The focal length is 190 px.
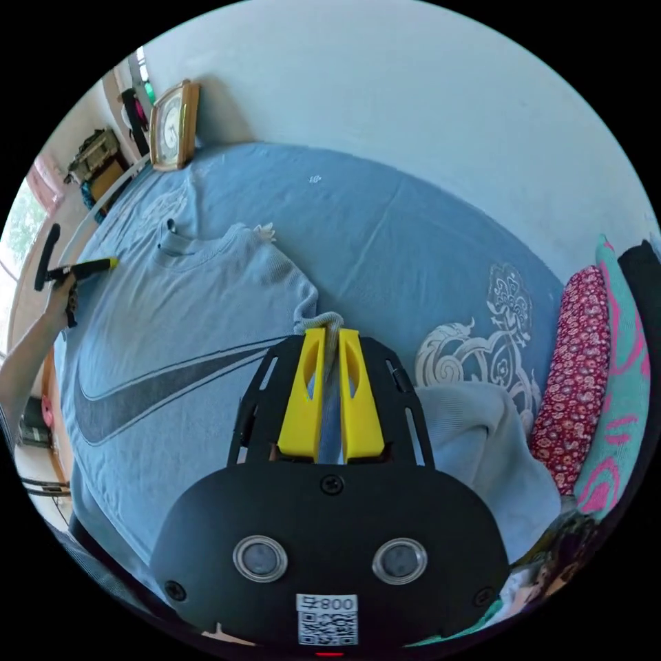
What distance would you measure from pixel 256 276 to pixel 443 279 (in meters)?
0.29

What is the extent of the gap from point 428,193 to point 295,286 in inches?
14.31

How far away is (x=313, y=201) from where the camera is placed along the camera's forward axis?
316mm

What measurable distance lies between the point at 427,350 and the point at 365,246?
0.600 ft

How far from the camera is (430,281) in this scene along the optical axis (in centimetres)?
26.7

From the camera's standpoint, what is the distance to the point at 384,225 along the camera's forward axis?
0.29 meters

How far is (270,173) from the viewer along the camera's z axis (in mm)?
355

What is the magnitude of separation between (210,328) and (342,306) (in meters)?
0.20

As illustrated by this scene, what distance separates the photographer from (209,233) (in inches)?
12.12

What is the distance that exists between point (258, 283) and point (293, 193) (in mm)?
225

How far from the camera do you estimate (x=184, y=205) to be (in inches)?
13.77

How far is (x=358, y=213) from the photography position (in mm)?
304

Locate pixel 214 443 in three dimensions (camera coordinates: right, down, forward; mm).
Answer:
(-160, 145, 207)

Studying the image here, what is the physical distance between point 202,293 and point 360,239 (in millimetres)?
274

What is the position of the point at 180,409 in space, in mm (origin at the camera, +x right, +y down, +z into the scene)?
(-226, 109, 218)

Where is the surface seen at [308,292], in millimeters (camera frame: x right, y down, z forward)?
(-34, -60, 258)

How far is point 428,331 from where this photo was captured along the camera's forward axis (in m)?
0.25

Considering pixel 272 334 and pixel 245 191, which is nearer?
pixel 272 334

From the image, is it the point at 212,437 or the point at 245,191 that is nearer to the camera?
the point at 212,437

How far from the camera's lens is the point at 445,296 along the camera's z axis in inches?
10.27
